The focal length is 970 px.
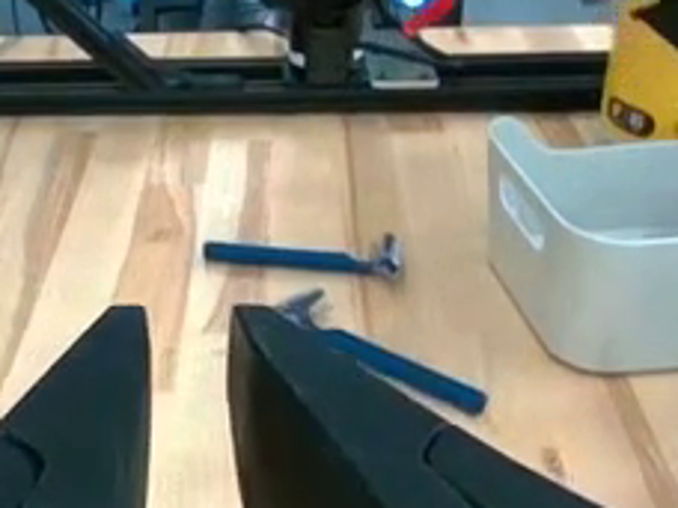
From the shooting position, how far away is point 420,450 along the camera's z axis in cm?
7.5

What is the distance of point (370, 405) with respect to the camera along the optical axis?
8.3cm

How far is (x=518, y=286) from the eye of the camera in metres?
0.553

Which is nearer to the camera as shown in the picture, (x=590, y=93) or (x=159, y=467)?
(x=159, y=467)

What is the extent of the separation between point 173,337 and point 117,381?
0.445 metres

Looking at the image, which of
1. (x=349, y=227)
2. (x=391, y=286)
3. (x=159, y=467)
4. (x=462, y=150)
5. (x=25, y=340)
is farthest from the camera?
(x=462, y=150)

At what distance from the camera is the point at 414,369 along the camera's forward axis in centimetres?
50.0

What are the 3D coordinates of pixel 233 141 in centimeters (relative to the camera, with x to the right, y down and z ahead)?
(-7.9, -8.4, 72.3)

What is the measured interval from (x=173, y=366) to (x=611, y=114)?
1.195ft

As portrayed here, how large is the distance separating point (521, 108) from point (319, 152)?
6.51 inches

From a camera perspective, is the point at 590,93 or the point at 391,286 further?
the point at 590,93

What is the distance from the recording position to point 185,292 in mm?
556

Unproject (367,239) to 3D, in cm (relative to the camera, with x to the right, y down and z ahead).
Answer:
(1.4, -0.9, 61.2)

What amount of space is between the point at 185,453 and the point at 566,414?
0.582 feet

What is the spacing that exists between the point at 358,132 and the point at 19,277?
0.952 feet

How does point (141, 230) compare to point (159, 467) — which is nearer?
point (159, 467)

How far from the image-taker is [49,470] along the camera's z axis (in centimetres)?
6.6

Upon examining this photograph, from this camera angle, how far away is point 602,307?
490mm

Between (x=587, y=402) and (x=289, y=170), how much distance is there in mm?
269

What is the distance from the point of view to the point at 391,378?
500 millimetres

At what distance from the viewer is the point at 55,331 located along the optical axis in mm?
518

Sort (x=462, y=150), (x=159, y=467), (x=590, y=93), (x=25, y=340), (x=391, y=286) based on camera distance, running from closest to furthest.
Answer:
(x=159, y=467) → (x=25, y=340) → (x=391, y=286) → (x=462, y=150) → (x=590, y=93)

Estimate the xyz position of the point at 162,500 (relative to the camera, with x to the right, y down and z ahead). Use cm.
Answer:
(-7.8, 10.8, 42.5)
